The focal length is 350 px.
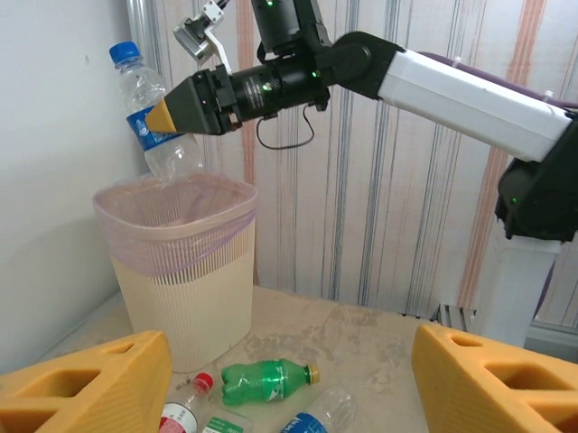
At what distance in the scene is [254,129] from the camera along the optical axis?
0.814 m

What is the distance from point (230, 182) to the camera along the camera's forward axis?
0.699m

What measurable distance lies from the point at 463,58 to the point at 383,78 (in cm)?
37.7

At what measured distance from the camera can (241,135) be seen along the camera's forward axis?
82.9 cm

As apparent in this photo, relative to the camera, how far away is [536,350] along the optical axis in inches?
26.92

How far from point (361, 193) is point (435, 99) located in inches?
17.00

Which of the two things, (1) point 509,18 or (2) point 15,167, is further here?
(2) point 15,167

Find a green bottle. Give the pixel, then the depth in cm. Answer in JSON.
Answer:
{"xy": [262, 379], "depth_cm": 55.7}

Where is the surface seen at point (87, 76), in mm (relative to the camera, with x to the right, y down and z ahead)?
(-431, -300, 757)

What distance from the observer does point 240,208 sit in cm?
56.0

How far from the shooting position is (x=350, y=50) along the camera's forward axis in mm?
361

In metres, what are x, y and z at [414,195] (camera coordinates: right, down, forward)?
(0.274, -0.040, 0.749)

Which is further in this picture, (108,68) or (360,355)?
(108,68)

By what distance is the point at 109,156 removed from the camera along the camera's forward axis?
846 millimetres

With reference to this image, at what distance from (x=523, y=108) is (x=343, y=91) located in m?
0.425

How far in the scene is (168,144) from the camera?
405mm

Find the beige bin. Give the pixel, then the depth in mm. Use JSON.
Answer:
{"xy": [181, 280], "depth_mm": 535}

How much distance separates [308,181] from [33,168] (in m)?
0.560
